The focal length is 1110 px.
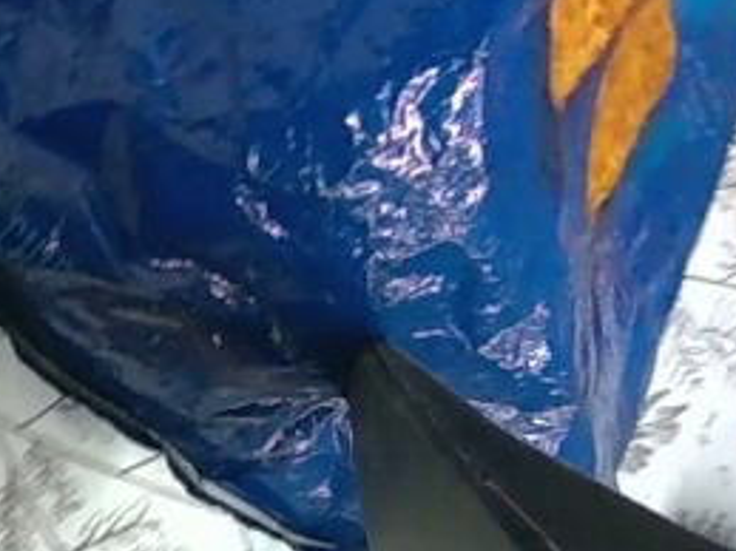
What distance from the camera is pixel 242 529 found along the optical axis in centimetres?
18.7

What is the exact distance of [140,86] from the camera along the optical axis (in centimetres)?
11.5

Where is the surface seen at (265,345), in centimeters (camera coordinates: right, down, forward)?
(-1.2, 0.8, 13.0)

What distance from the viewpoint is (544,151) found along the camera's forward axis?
14.2cm

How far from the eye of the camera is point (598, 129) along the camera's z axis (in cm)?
17.2

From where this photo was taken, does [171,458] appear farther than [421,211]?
Yes

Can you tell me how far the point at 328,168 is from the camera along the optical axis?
0.117 m

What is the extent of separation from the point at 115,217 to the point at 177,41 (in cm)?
2.0

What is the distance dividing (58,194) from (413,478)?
1.88 inches

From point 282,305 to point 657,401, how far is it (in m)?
0.173

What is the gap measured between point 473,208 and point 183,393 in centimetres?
4.0

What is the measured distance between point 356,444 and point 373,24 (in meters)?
0.055

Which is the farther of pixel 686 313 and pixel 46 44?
pixel 686 313

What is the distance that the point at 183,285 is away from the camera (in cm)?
12.1

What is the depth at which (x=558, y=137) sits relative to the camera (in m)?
0.150

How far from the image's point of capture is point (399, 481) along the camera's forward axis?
123mm

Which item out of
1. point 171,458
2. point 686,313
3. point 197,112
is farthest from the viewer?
point 686,313

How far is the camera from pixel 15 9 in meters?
0.116

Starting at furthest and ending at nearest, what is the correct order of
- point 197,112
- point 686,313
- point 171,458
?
point 686,313 > point 171,458 > point 197,112

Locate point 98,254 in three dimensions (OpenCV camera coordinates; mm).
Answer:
(-29, -2, 117)

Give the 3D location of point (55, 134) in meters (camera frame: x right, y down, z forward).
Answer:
(-0.033, -0.015, 0.114)
